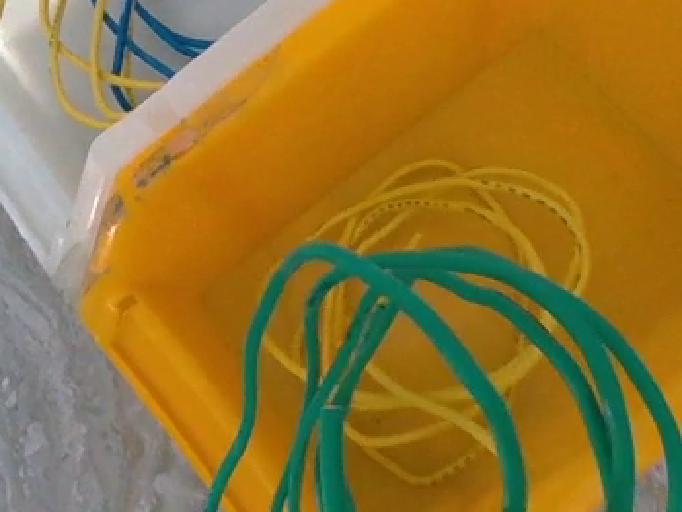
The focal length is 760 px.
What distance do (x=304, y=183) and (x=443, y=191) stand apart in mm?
44

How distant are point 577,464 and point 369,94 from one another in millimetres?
109

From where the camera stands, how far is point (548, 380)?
0.719ft

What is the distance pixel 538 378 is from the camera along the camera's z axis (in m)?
0.221

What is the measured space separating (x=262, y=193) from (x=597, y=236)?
103 millimetres

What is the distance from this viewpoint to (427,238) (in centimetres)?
23.2

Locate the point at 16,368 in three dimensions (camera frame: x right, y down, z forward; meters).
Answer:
(-0.109, 0.038, 0.252)

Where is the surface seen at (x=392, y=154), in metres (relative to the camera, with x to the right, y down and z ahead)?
(0.016, -0.032, 0.242)

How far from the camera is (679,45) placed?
18.8 cm

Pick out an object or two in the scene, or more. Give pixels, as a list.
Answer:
- yellowish cable coil [458,242]

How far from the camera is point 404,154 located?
24.2cm

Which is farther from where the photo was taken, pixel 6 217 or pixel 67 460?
pixel 6 217

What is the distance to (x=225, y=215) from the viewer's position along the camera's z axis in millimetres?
207

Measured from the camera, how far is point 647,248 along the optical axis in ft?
0.756

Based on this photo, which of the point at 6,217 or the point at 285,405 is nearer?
the point at 285,405

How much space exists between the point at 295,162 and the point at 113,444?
11.1cm

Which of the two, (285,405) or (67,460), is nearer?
(285,405)

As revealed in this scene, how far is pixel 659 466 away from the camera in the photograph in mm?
222
